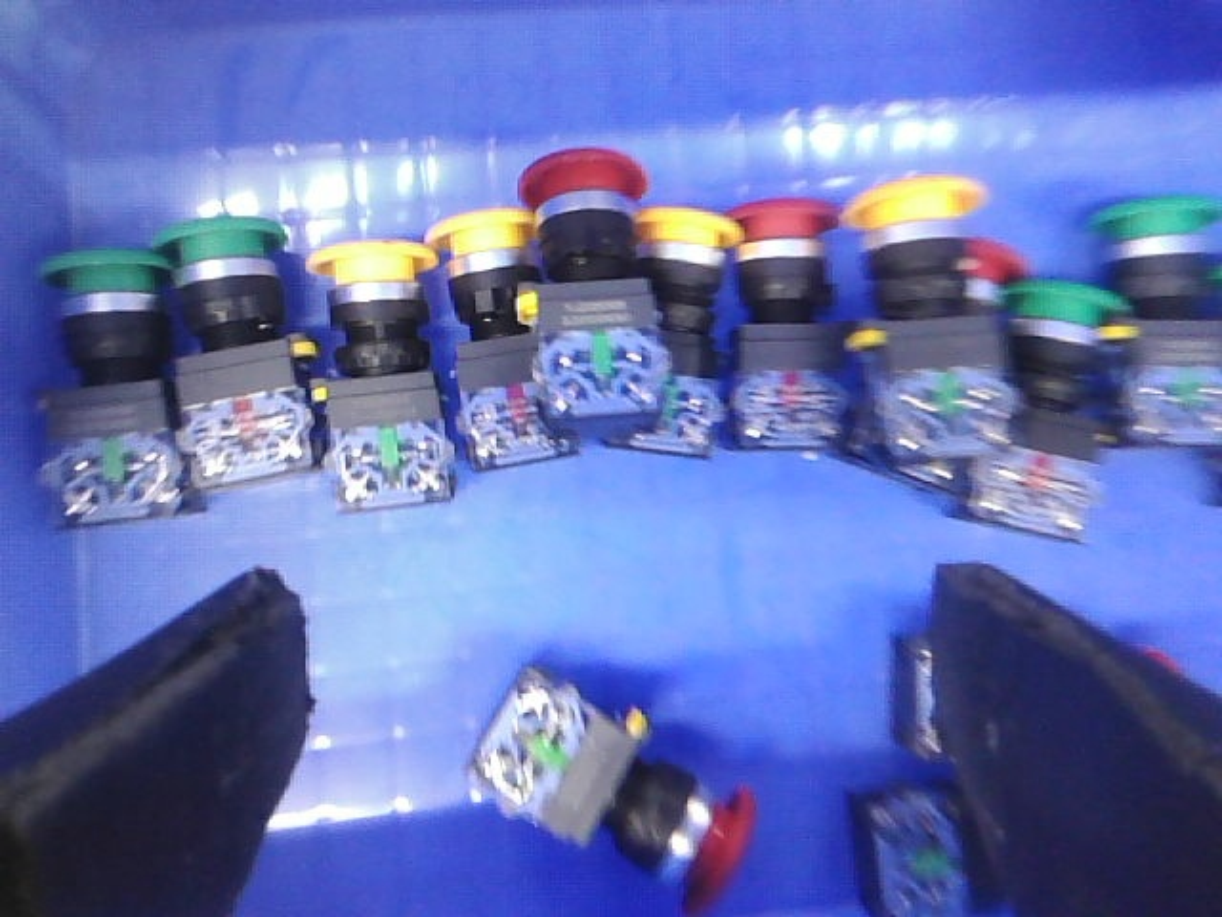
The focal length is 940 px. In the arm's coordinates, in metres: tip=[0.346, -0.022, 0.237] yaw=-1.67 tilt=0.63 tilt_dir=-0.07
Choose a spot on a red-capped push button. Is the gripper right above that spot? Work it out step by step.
Red-capped push button: pixel (611, 776)
Where the gripper would land: (601, 684)
Gap right in the picture ≈ 0.003 m
Gap up in the picture ≈ -0.024 m
Picture right, in the arm's axes = (cos(yaw), sin(yaw)) = (cos(-1.67), sin(-1.67)) = (-0.099, -0.995)
Picture up, in the arm's axes = (-sin(yaw), cos(yaw)) = (0.995, -0.099)
Move = gap right × picture right + gap up × picture up = 0.003 × (-0.099, -0.995) + (-0.024) × (0.995, -0.099) = (-0.024, -0.001) m
New position = tip + move = (0.346, -0.022) + (-0.024, -0.001) = (0.322, -0.023) m
Length of the move = √((-0.024)² + (-0.001)²) = 0.024 m
Lined up (within 0.02 m)? 0.024 ≥ 0.02, so no
